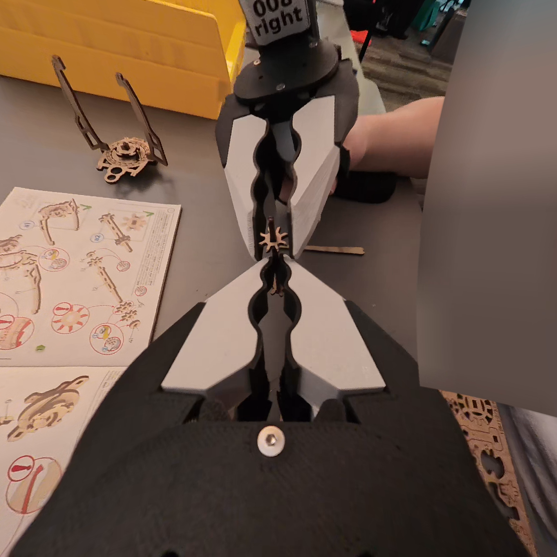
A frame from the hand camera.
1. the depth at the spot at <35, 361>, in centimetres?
15.3 centimetres from the camera.
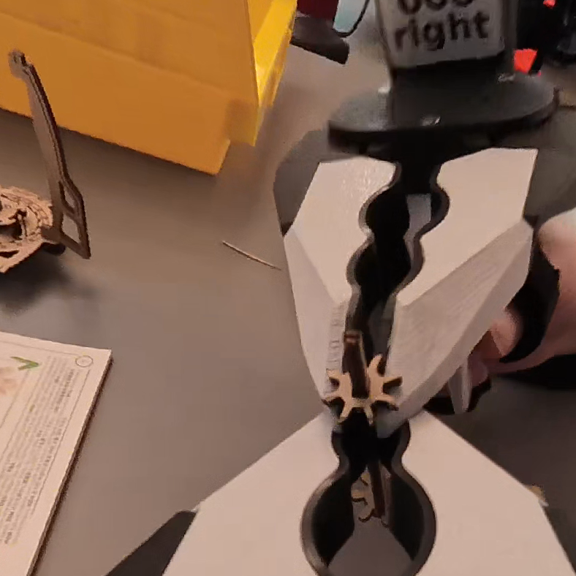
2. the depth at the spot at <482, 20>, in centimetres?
21.4 centimetres from the camera.
